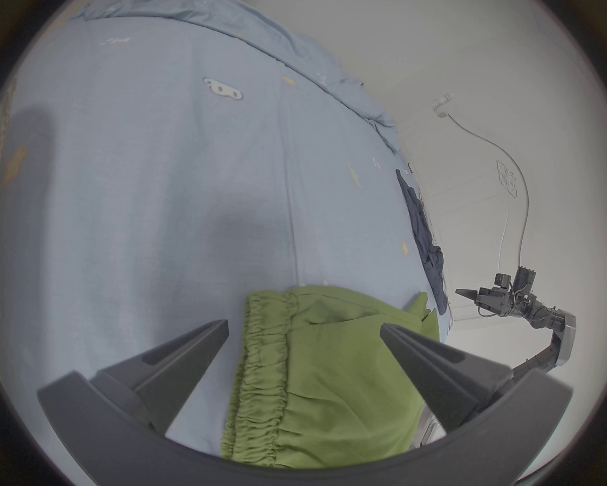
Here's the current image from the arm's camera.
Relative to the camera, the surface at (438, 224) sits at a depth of 79.8 cm.
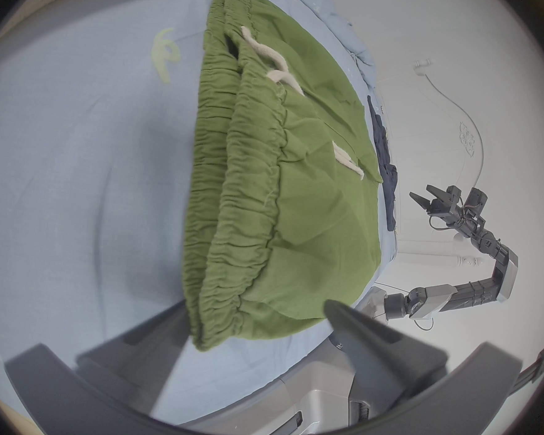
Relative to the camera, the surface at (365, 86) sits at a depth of 62.3 cm.
